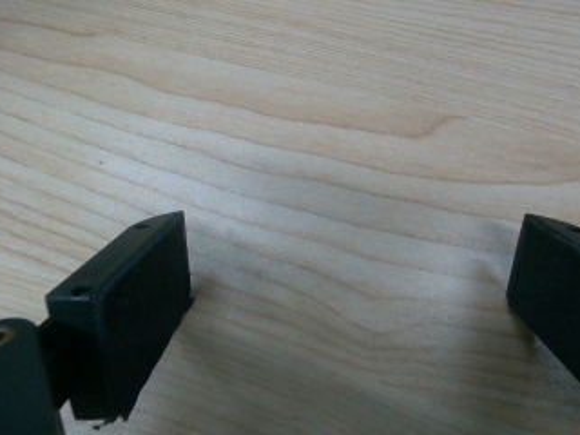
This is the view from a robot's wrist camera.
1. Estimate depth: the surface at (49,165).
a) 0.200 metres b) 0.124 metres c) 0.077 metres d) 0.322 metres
b
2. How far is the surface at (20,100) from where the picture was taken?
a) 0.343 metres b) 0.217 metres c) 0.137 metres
c
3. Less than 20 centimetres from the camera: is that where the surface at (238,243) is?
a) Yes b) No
a
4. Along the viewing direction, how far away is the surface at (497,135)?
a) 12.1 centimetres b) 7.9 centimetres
a
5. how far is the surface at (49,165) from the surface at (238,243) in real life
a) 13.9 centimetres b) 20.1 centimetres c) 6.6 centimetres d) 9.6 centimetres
c
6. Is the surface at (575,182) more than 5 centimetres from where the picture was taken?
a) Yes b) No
a
